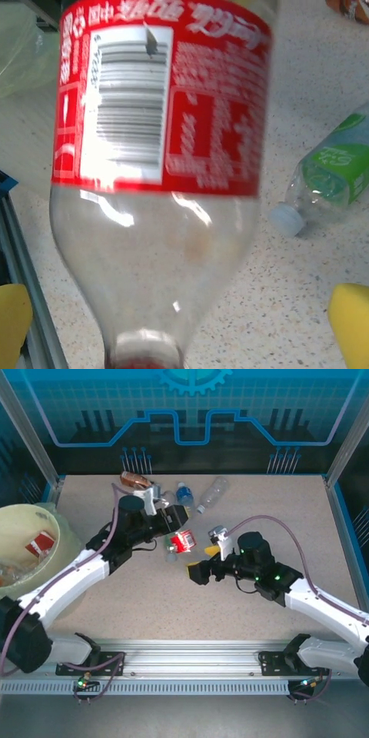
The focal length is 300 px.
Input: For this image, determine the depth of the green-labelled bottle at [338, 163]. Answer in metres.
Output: The camera is 0.275 m from the green-labelled bottle at [338, 163].
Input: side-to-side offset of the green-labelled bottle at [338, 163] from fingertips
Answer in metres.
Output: Roughly 0.149 m right.
